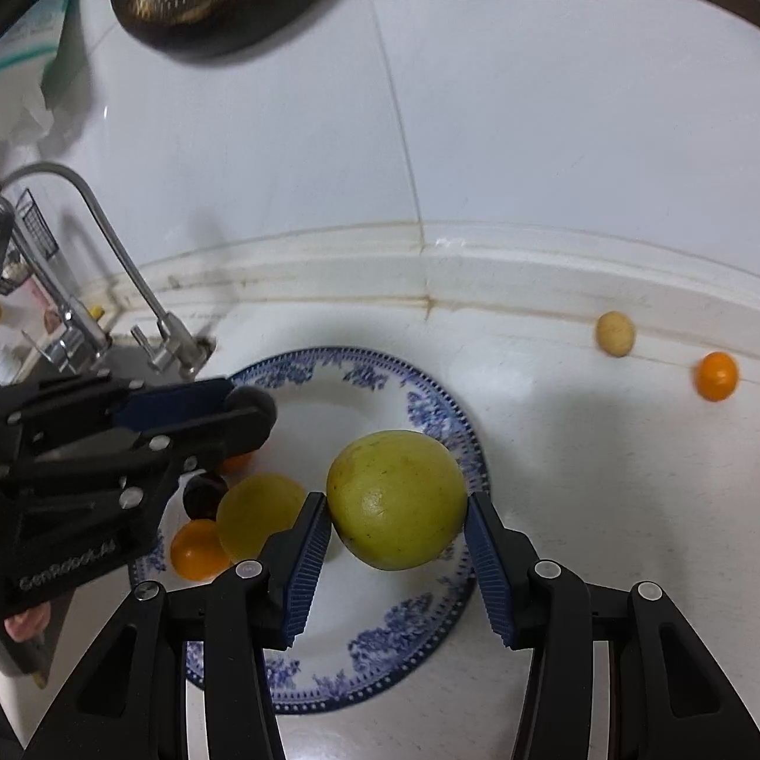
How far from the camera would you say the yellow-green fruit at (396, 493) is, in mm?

approx. 101 mm

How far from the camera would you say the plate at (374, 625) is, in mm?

approx. 131 mm

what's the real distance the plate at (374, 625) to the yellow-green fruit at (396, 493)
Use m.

approx. 0.075 m

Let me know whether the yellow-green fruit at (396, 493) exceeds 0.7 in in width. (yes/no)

yes

